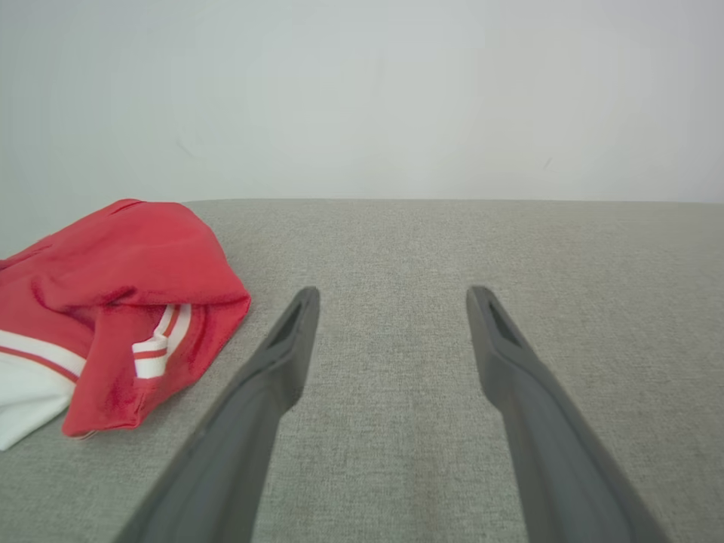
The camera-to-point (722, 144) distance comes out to 22 inches.
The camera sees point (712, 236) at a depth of 13 inches.
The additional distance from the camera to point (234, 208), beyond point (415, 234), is 4 inches.
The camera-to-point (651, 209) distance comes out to 16 inches.
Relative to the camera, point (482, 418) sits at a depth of 8 inches.
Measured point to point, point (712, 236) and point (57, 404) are 22 inches apart.
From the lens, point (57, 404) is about 8 inches away.
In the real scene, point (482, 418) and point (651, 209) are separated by 15 inches, point to point.
